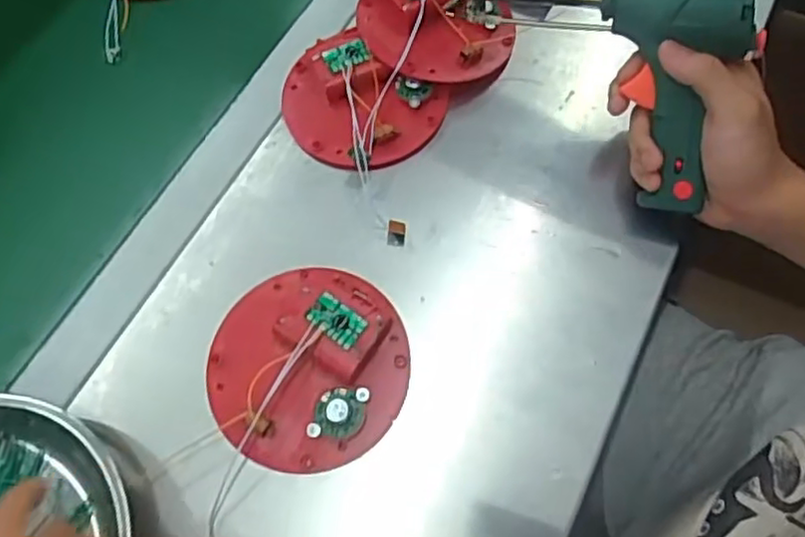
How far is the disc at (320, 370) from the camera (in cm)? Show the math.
Edge pixels: (307, 268), (307, 474)
Real size ≈ 12.6 cm
Size in pixels = 474 - 268 = 206 px
Focal length ≈ 680 px
Distance = focal length * real size / size in pixels = 680 * 12.6 / 206 = 41.6 cm
